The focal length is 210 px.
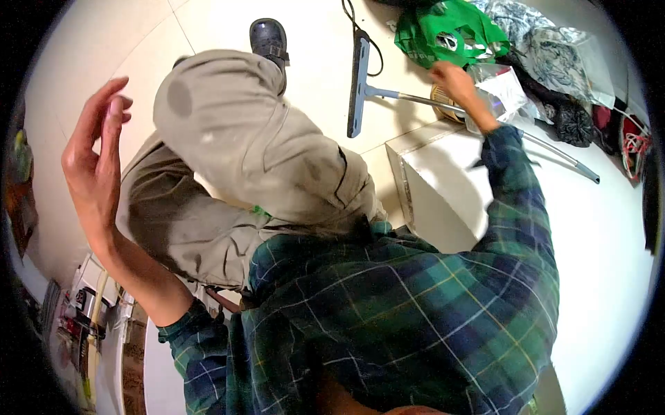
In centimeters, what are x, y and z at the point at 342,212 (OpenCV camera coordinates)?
(1.2, 1.6, 31.9)

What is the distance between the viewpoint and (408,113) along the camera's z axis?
2.396 feet

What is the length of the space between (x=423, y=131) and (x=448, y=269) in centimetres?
68.9

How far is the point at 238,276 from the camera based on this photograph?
1.176 feet

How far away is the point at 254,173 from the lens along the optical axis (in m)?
0.196

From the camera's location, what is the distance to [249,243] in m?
0.357

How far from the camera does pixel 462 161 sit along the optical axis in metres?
0.591

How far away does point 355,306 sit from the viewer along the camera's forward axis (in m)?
0.193

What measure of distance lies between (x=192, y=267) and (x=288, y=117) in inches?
9.99

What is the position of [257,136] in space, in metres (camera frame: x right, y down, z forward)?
(-0.071, -0.061, 0.183)

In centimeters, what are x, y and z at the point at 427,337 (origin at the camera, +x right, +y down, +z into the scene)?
(8.4, 12.1, 14.8)

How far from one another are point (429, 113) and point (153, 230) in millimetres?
911

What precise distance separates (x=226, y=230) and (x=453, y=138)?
0.770m

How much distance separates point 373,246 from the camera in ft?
0.934

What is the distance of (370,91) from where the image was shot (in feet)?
1.915

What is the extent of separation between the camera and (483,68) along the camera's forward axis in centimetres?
42.9
